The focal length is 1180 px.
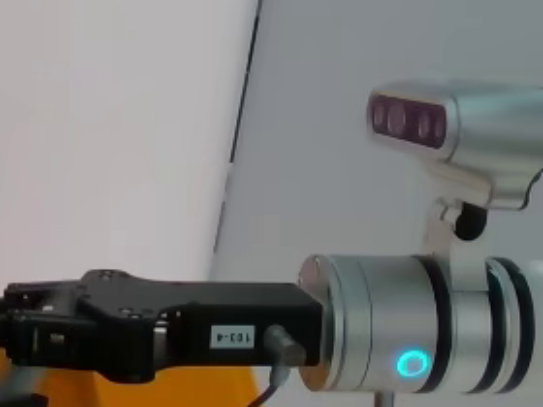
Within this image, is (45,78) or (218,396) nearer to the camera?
(218,396)

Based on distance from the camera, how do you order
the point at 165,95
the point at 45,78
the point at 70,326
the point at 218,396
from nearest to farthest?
1. the point at 70,326
2. the point at 218,396
3. the point at 45,78
4. the point at 165,95

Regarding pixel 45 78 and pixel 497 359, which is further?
pixel 45 78

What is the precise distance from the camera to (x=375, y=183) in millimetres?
958

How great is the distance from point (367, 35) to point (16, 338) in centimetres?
57.7

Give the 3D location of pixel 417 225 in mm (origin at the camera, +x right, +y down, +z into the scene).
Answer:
(113, 18, 940)

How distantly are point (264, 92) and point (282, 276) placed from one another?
0.157 m

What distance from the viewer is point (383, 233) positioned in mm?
950

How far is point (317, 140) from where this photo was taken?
0.981 m

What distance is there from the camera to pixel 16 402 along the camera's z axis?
44.2 cm

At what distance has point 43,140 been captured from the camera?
2.525 feet

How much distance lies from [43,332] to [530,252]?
529 millimetres

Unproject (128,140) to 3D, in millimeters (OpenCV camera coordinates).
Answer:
(-104, -47, 861)

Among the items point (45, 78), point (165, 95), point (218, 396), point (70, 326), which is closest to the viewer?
point (70, 326)

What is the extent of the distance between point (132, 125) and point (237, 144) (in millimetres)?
162

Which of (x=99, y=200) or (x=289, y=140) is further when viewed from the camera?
(x=289, y=140)

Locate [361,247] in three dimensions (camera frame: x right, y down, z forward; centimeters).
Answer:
(7.1, 3.5, 95.7)

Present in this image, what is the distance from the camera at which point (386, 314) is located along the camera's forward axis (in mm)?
479

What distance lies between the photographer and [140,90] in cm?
86.5

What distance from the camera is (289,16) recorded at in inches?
39.48

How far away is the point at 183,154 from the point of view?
3.057 feet

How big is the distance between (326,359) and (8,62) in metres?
0.344

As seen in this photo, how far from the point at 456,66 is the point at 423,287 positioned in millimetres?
482
